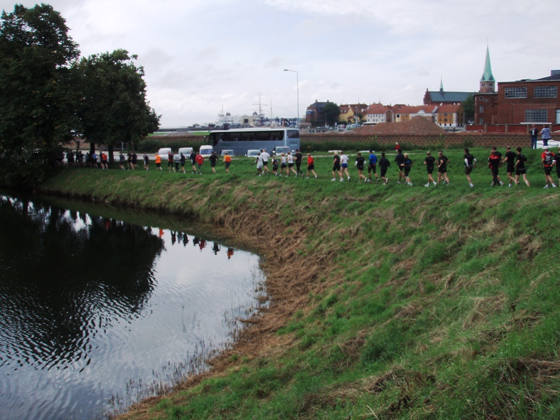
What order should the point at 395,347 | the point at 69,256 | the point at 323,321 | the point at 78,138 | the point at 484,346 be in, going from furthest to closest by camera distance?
1. the point at 78,138
2. the point at 69,256
3. the point at 323,321
4. the point at 395,347
5. the point at 484,346

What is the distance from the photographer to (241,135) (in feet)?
175

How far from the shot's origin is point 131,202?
36.4 m

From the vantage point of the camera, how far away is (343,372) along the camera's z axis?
9.26m

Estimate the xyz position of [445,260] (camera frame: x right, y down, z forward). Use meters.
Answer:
(4.53, 1.38, 13.56)

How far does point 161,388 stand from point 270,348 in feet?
8.65

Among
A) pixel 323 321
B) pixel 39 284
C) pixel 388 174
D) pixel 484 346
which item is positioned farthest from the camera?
pixel 388 174

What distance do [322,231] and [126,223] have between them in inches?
570

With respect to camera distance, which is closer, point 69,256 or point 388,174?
point 69,256

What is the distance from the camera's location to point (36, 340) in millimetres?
13520

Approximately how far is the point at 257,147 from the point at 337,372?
144ft

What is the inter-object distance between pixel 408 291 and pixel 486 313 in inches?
135

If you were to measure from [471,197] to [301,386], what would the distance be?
35.3ft

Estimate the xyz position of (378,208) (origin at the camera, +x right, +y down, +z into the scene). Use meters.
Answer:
(3.94, -0.07, 19.81)

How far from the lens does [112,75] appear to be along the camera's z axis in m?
43.0

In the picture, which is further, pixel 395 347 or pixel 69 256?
pixel 69 256

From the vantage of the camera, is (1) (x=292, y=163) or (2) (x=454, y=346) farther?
(1) (x=292, y=163)

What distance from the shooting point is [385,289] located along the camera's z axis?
13.2 meters

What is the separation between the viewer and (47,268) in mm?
20178

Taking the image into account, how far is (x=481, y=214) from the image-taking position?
15.0 meters

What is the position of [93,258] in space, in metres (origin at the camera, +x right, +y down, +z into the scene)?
(-8.24, 2.15, 21.85)

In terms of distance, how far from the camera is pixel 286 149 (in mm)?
47531

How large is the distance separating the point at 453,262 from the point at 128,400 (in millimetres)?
8647
